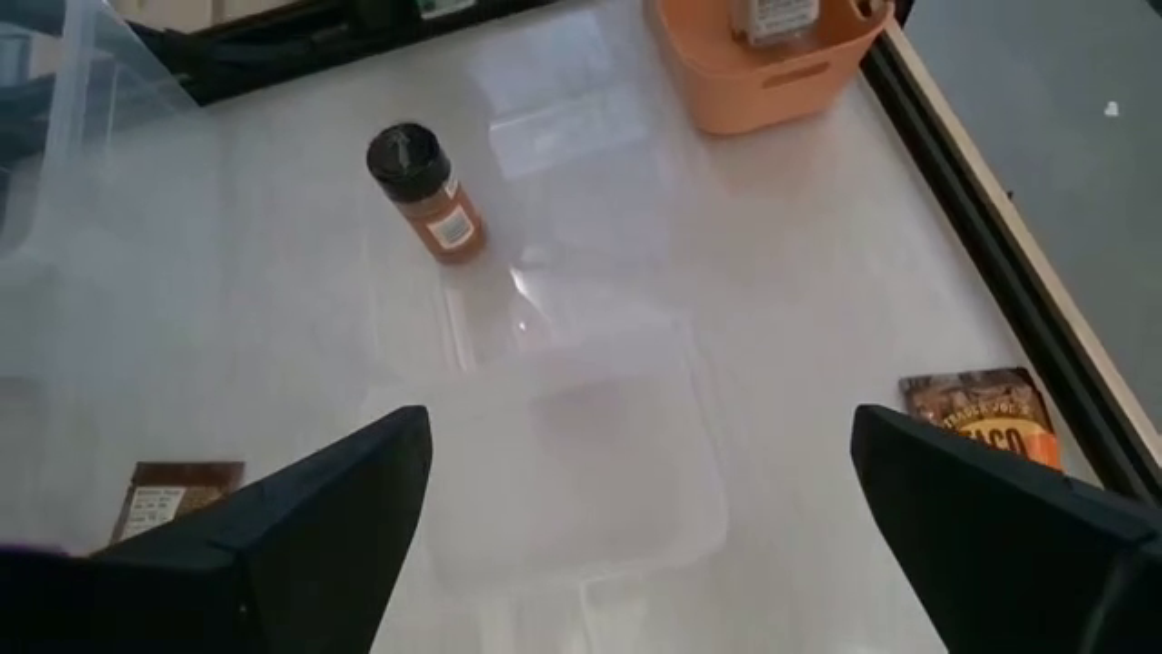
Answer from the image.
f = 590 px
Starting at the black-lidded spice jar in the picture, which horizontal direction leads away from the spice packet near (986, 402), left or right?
left
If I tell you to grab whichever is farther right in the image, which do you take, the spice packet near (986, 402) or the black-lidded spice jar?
the spice packet
